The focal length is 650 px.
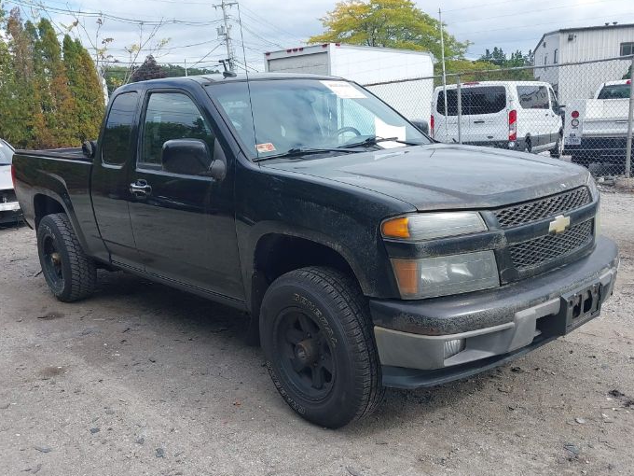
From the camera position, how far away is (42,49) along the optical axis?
21.3 m

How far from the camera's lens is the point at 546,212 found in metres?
3.28

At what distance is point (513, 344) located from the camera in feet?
9.80

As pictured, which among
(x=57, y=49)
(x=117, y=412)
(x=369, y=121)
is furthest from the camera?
(x=57, y=49)

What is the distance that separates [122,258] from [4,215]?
19.9 ft

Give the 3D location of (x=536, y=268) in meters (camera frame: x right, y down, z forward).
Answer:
(1.08, 0.15, 3.20)

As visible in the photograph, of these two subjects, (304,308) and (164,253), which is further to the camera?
(164,253)

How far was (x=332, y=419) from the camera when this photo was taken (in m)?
3.33

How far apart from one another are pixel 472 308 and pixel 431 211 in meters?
0.47

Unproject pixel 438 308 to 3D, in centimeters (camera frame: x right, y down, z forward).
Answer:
(54, 31, 289)

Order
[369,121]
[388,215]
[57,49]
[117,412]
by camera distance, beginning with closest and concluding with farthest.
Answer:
[388,215] → [117,412] → [369,121] → [57,49]

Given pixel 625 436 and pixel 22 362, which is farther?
pixel 22 362

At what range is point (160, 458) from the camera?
3.24m

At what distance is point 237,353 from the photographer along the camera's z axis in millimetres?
4629

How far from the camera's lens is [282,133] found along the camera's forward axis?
13.4 feet

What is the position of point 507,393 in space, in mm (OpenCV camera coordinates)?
(1093, 889, 3701)

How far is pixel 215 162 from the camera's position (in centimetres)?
387

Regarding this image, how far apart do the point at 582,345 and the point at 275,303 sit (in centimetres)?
217

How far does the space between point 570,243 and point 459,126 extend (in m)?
9.47

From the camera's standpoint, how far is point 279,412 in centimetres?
367

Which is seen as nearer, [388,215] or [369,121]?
[388,215]

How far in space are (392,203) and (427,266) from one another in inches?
12.8

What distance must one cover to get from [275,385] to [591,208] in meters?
2.03
